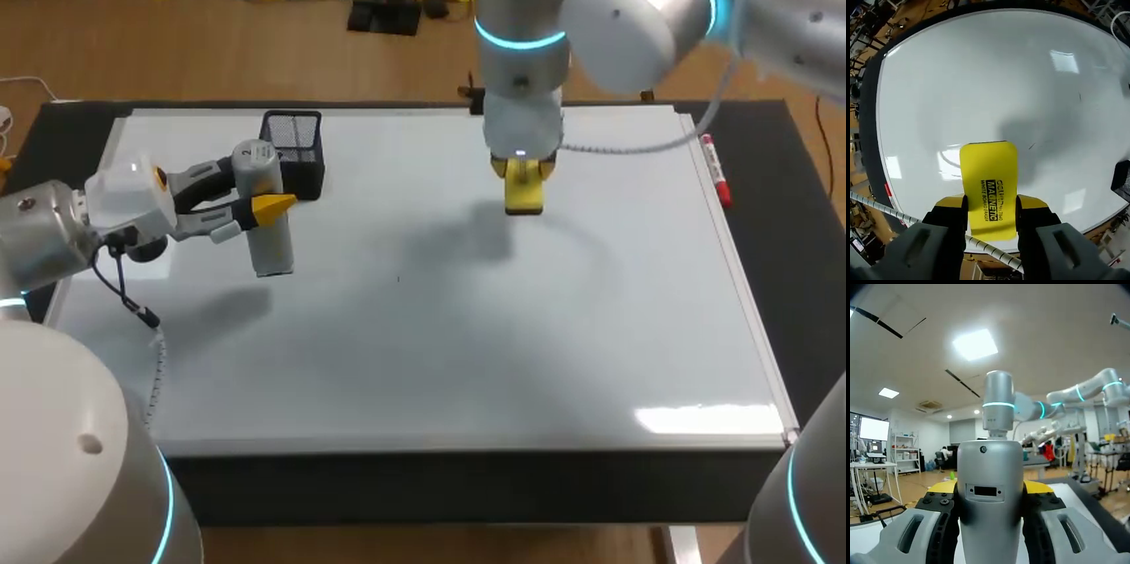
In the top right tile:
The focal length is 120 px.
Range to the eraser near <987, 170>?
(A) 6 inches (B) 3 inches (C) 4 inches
C
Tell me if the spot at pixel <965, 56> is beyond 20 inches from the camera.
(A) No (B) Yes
A
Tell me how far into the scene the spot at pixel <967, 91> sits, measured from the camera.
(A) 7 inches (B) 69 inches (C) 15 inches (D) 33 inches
A
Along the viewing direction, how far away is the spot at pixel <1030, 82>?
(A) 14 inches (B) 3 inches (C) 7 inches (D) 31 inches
C
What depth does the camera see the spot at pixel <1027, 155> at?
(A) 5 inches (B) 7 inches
B
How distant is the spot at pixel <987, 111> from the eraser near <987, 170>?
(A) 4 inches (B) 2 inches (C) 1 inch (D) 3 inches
A
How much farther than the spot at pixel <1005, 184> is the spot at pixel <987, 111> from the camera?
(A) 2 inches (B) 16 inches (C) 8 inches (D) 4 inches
D
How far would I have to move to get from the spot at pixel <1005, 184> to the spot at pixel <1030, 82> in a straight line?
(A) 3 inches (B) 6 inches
B
